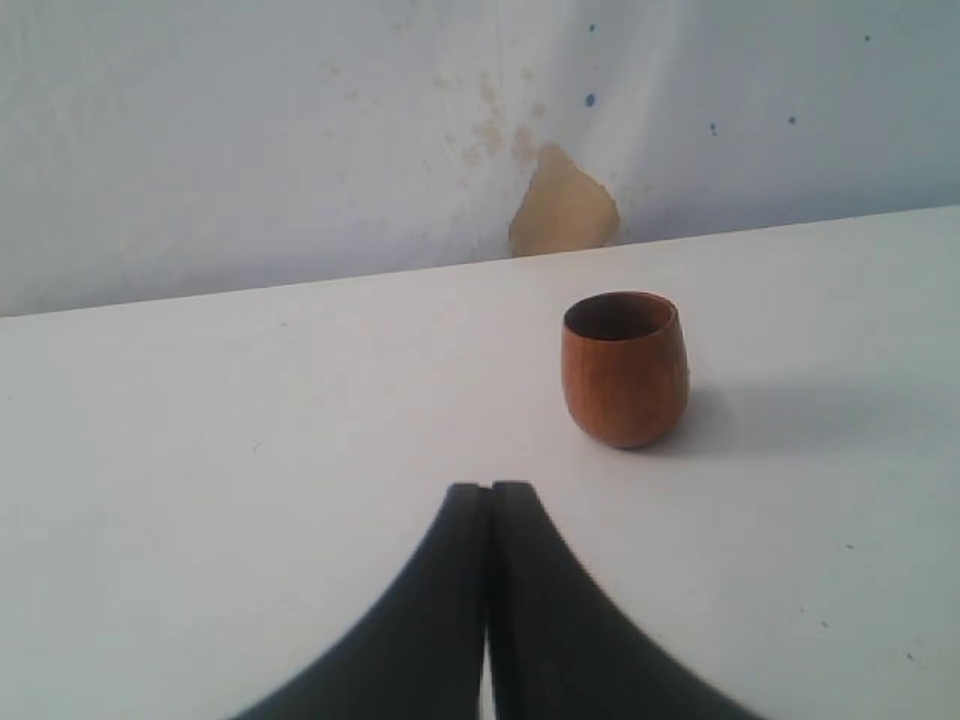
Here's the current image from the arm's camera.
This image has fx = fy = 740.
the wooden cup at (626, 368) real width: 71 mm
